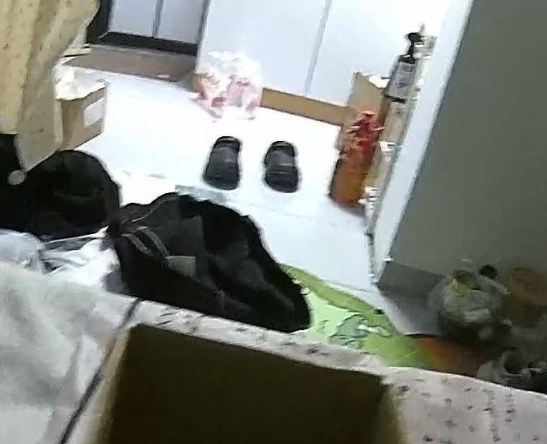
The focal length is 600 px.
Point 322,268 and point 481,119: which of them is farther from the lens? -> In this photo, of point 322,268 and point 481,119, the more distant one is point 322,268.
So is point 61,207 further from the camera than 0.7 m, would you say? (Y/N) -> Y
How far back is point 185,106 relative to point 369,427, as seen by the camera? Roughly is fine. -> The depth of point 185,106 exceeds that of point 369,427 by 2.1 m.
Is point 504,391 less than 1 m away from where the picture was taken? (Y/N) -> Y
I'd like the distance from the camera to point 213,44. Roughly is fine. -> Point 213,44 is at a depth of 2.5 m.
Measure the straight-line distance from point 504,391 to point 185,106. Roughly is fine. -> The real-world distance between point 504,391 and point 185,106 is approximately 2.1 m.
